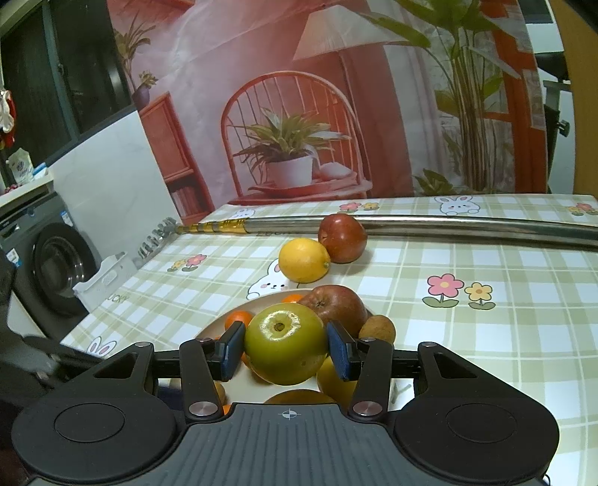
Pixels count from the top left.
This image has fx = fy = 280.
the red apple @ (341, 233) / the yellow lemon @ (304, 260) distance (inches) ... 2
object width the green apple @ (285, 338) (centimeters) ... 4
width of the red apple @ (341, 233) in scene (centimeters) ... 5
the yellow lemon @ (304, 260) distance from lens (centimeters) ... 32
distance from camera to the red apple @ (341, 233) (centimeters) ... 33
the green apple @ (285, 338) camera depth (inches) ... 5
